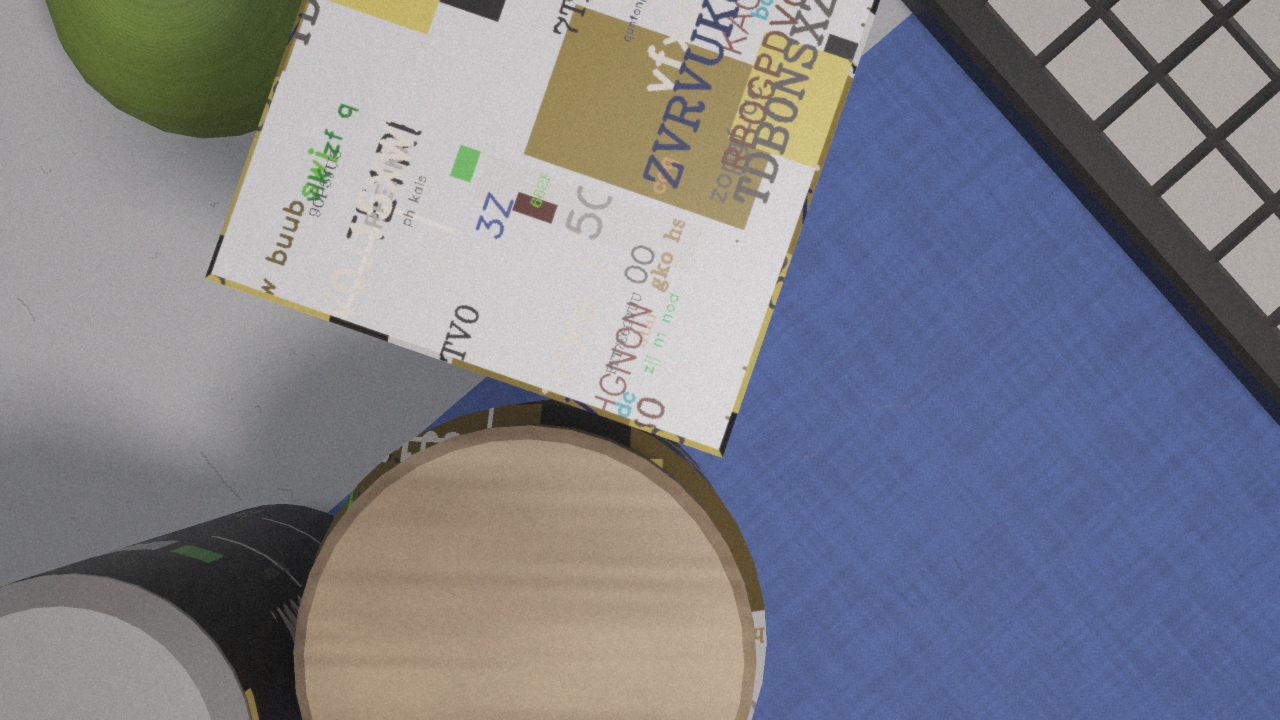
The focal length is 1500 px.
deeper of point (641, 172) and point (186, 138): point (186, 138)
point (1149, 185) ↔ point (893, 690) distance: 5.0 in
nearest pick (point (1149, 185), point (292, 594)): point (292, 594)
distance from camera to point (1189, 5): 12.9 in
